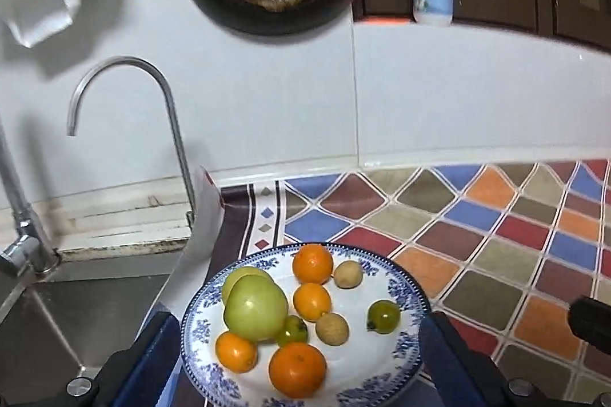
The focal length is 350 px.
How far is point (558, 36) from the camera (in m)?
0.456
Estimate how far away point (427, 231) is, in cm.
41.7
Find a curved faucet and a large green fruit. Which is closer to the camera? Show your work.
Curved faucet: pixel (143, 64), depth ≈ 30.3 cm
Large green fruit: pixel (257, 304), depth ≈ 24.5 cm
Compare the depths: 24.5 < 30.3
Closer: large green fruit
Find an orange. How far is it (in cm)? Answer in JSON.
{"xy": [298, 366], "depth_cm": 22.4}
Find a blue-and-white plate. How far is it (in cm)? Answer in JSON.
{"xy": [371, 366], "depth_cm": 25.0}
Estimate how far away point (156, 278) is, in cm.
41.3
